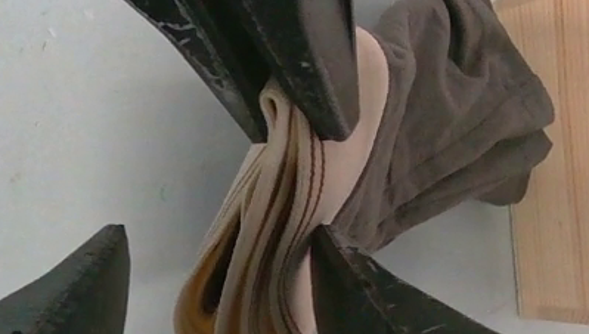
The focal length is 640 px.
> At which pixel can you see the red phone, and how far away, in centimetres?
not in frame
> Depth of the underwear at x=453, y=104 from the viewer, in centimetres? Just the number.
23.9
